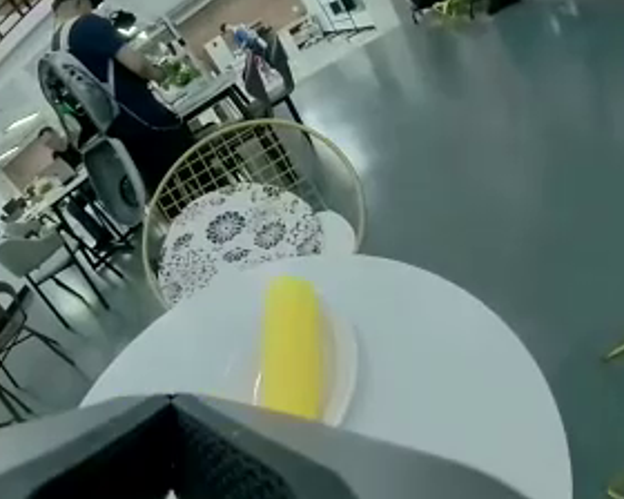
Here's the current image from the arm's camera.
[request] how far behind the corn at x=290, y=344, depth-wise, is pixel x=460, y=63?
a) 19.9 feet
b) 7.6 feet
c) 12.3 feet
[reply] b
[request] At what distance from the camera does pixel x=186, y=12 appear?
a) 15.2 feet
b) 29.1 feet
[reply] a
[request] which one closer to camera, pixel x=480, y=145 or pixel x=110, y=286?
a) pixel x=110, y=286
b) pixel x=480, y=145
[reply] b
